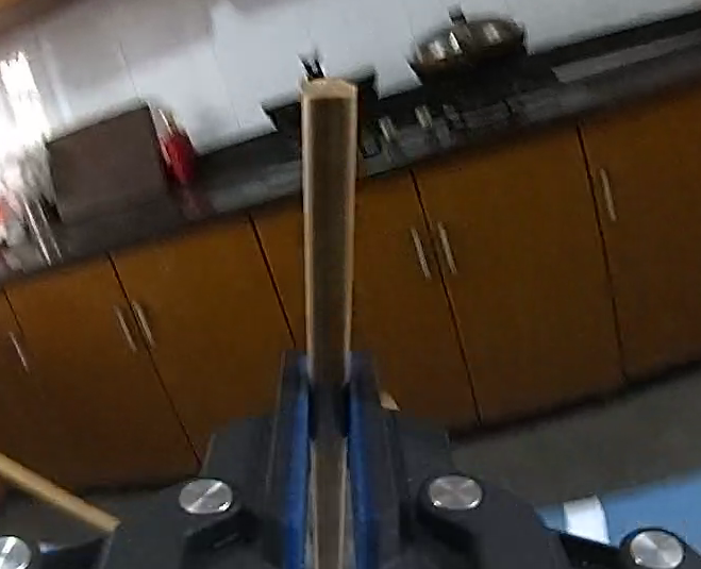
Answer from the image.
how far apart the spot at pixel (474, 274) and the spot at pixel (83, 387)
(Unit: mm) 1083 mm
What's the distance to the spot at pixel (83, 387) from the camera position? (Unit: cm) 168.7 cm
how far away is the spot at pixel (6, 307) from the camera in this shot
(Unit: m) 1.624 m
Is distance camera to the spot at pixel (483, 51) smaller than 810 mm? no
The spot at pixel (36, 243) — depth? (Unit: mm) 1848 mm
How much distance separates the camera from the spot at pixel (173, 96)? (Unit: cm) 194.8 cm
